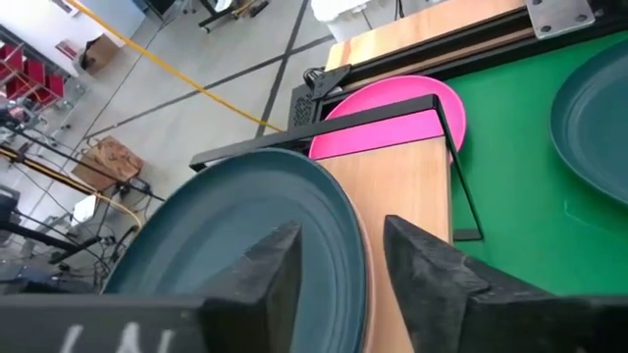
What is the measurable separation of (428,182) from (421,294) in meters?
0.096

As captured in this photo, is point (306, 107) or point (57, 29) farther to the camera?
point (57, 29)

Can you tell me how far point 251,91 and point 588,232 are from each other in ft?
7.595

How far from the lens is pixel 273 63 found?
7.808 feet

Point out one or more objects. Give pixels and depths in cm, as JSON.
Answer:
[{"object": "shelf", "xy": [402, 176], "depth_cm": 17.3}]

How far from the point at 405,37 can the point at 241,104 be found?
2.018 m

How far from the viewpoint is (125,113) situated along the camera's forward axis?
3719 millimetres

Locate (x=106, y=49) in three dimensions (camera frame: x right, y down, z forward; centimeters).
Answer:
(-343.3, -212.8, 514.1)

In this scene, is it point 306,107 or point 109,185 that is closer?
point 306,107

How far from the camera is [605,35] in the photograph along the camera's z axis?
30.8 centimetres

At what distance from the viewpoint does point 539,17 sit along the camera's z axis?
13.58 inches

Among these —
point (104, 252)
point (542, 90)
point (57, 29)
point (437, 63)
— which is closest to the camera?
point (542, 90)

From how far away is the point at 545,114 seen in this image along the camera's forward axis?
30.4 cm

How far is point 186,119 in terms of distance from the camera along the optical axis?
2.722m

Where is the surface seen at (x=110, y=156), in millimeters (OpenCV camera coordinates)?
(-1700, -191, 2601)

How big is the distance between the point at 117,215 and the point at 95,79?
4050mm

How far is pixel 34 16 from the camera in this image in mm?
4669

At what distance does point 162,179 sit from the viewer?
2414mm
